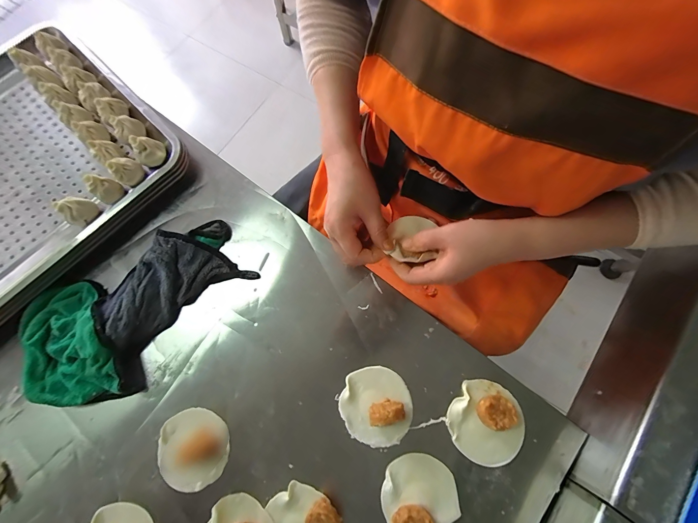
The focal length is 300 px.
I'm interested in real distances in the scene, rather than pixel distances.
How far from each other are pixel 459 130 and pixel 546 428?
0.363 m

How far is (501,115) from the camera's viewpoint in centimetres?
20.7

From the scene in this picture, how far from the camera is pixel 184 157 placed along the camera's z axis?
435 millimetres

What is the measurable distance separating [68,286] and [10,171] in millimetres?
219

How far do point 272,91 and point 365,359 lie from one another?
1.466 meters

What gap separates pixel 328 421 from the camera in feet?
1.159

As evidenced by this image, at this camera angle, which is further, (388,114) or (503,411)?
(503,411)

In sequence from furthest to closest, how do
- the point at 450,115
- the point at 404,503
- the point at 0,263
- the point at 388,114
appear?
1. the point at 0,263
2. the point at 404,503
3. the point at 388,114
4. the point at 450,115

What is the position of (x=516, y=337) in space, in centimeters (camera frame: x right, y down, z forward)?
(23.5, 10.6, 41.4)

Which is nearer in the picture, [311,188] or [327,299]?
[327,299]

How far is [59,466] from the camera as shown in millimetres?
356

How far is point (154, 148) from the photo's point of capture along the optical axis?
16.69 inches

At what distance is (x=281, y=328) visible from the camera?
0.384m

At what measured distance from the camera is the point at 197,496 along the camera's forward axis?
1.110ft

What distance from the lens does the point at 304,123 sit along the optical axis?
145.6cm

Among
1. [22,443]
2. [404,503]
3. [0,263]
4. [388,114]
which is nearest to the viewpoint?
[388,114]

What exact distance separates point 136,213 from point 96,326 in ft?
0.535

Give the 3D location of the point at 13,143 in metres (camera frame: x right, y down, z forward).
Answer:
(-0.526, -0.185, 0.464)

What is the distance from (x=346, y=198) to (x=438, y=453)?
1.007 feet

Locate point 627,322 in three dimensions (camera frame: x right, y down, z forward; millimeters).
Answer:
(364, 79, 386)

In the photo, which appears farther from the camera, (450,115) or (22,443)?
(22,443)

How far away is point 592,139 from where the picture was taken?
0.659ft

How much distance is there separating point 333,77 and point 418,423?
418 millimetres
